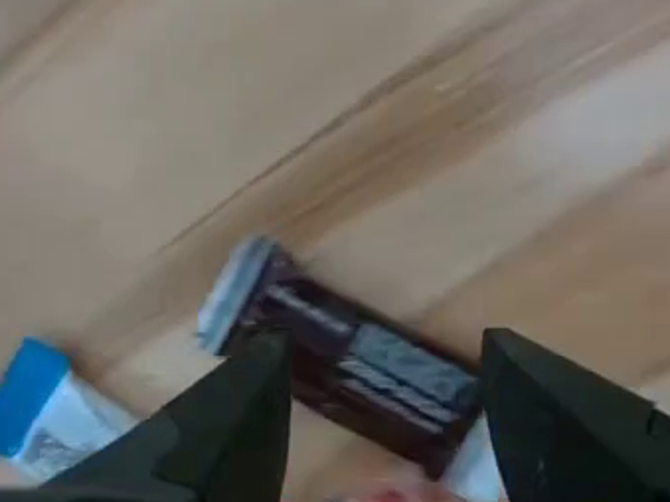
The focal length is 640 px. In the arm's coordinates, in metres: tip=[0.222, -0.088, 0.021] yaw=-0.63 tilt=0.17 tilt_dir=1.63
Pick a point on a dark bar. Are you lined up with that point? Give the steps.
Dark bar: at (354, 374)
Spot straight below the gripper: (393, 298)
Offset right in the picture ≈ -0.008 m
Offset up in the picture ≈ -0.014 m
Picture right, in the arm's axes = (cos(yaw), sin(yaw)) = (cos(-0.63), sin(-0.63)) = (0.808, -0.589)
Picture up, in the arm's axes = (-sin(yaw), cos(yaw)) = (0.589, 0.808)
Move = offset right × picture right + offset up × picture up = -0.008 × (0.808, -0.589) + (-0.014) × (0.589, 0.808) = (-0.015, -0.007) m
New position = tip + move = (0.222, -0.088) + (-0.015, -0.007) = (0.207, -0.095) m
Distance to move = √((-0.015)² + (-0.007)²) = 0.017 m
Lined up (within 0.02 m)? 0.017 < 0.02, so yes
